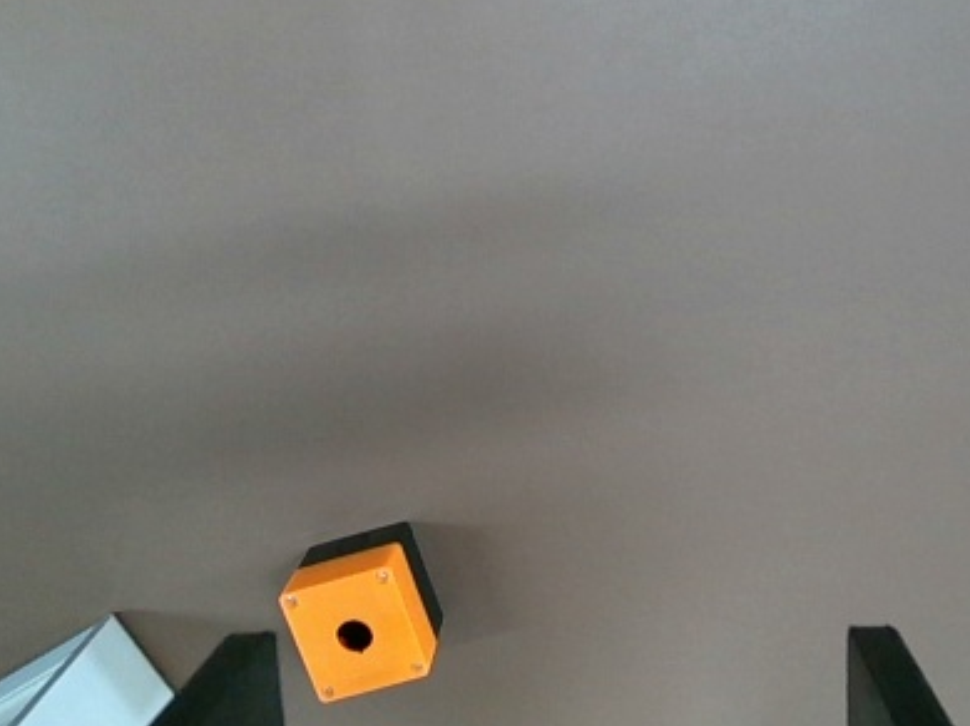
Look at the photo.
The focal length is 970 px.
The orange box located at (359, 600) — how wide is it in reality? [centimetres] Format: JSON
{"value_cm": 8.9}
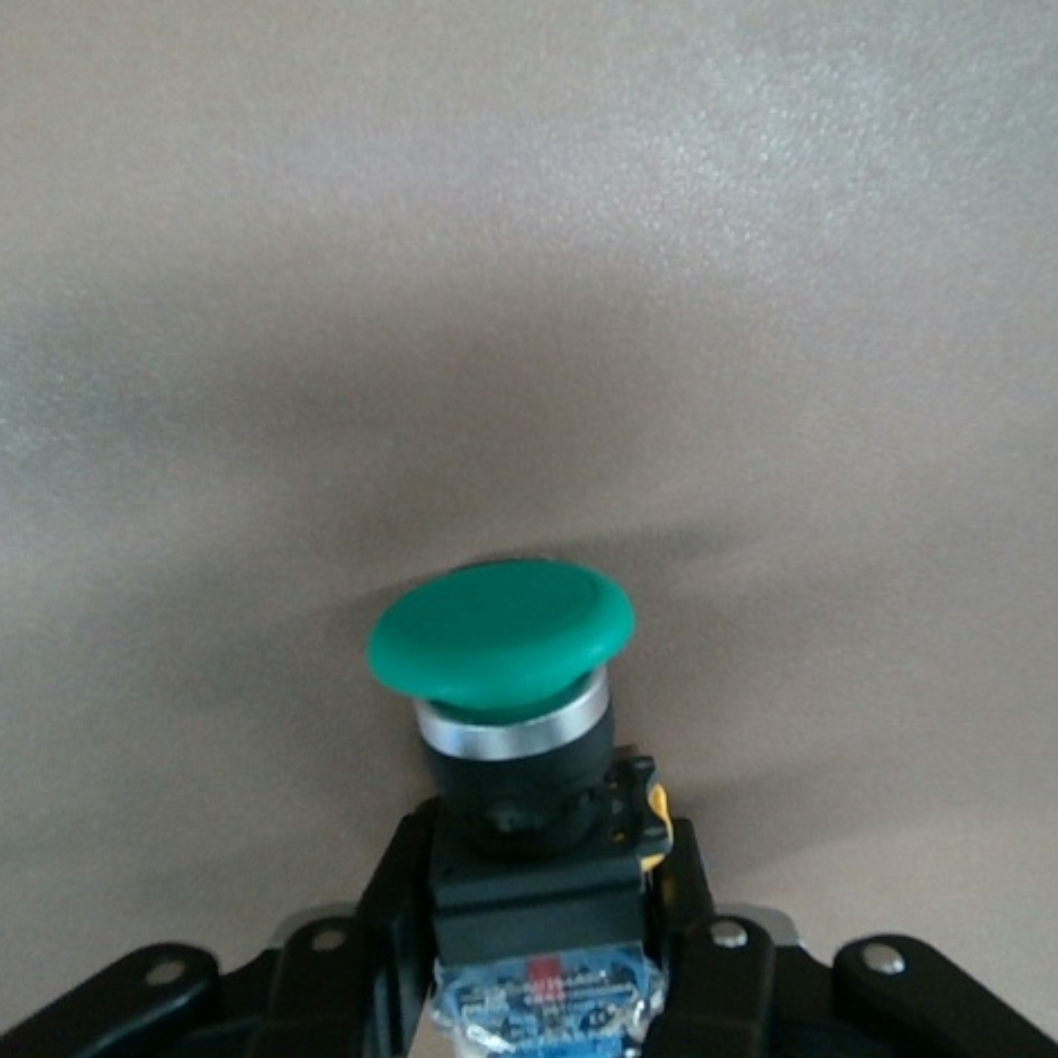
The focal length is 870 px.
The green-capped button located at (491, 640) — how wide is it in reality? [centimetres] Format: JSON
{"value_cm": 3.7}
